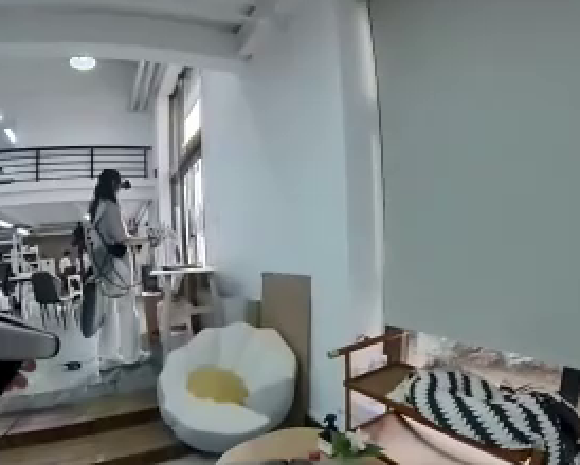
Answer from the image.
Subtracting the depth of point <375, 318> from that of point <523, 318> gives -0.61 m.
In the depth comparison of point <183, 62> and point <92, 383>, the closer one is point <92, 383>.
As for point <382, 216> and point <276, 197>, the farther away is point <276, 197>.
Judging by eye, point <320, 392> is 1.68 m from the camera.
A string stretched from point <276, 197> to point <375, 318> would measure 1.05 m.
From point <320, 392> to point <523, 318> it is 1.17 m.
